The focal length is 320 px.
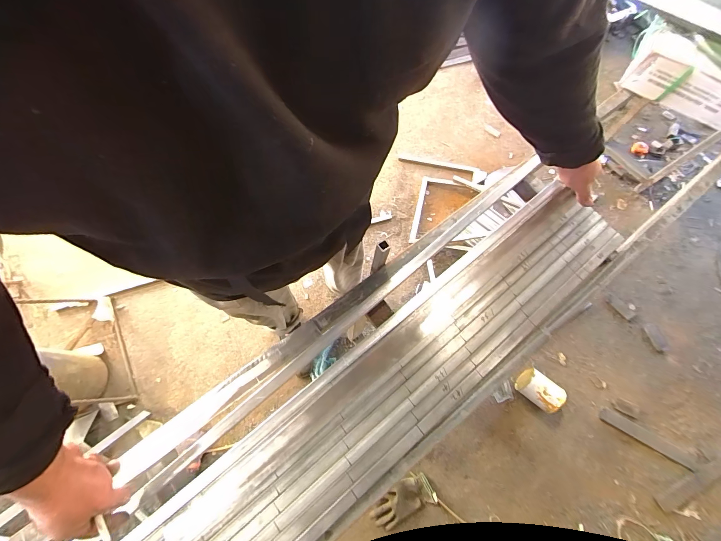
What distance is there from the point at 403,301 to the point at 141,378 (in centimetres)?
104.3

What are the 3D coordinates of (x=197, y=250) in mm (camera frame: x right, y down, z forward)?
(-137, -17, 267)

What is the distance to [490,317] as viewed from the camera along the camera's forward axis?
1.909 ft

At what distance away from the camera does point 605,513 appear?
42.81 inches

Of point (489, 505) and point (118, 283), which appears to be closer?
point (489, 505)

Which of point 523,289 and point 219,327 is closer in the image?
point 523,289

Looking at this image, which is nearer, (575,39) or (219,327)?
(575,39)

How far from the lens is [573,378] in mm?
1190

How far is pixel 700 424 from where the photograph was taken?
3.811 ft

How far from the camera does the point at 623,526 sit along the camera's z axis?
1076mm

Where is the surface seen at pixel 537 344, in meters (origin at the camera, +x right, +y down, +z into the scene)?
(0.332, 0.138, 0.592)

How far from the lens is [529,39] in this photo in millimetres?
296

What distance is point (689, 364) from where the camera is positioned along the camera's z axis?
47.11 inches

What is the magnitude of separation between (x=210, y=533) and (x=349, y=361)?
32.1cm

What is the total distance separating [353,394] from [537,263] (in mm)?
432

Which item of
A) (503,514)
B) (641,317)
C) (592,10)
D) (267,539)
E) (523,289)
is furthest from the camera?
(641,317)

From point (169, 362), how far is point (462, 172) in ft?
4.71

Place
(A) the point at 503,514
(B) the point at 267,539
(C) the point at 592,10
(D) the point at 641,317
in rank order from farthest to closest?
(D) the point at 641,317, (A) the point at 503,514, (B) the point at 267,539, (C) the point at 592,10

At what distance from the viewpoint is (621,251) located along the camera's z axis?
64.4 cm

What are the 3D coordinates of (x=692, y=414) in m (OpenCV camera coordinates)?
(1.220, 0.531, 1.162)

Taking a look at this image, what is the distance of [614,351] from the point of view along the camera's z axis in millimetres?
1200

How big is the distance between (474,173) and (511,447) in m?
1.11

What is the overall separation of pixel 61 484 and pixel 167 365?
0.96 metres
